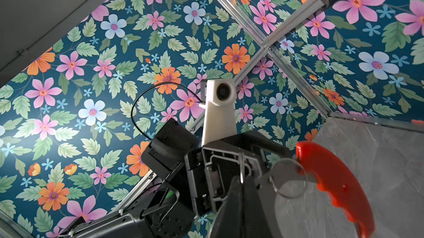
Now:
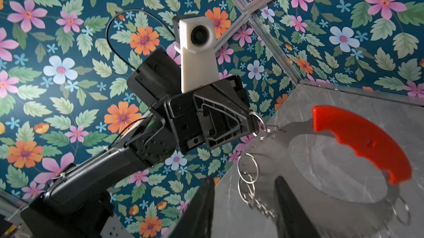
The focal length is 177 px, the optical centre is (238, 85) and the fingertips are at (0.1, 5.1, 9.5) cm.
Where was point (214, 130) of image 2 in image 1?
[222, 187]
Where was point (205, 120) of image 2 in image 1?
[212, 176]
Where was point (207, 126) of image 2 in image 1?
[215, 184]
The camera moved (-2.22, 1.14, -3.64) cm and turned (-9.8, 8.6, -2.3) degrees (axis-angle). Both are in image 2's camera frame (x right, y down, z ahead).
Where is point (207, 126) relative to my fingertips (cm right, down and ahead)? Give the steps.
Same point in image 1: (215, 184)
Lens distortion: small
With the camera's turn undone = (215, 184) rotated by (9.8, -8.6, 2.3) degrees = (187, 148)
Disparity in y = 148 - 126 = 22 px
Pixels from centre = 148 - 85 = 63 px
Depth = (focal length × move down - pixels from centre × move ahead) / disparity = (177 × 1.14 - 63 × (-3.64)) / 22 = (201.78 - (-229.32)) / 22 = 431.1 / 22 = 19.6 cm
Right of the camera ≈ -3.4 cm
Down from the camera ≈ 4.3 cm
Offset = (right, down, depth) - fingertips = (-3.4, 4.3, 19.6) - (0.1, 5.1, 9.5) = (-3.5, -0.8, 10.1) cm
Would closing now pinch that exact spot? no
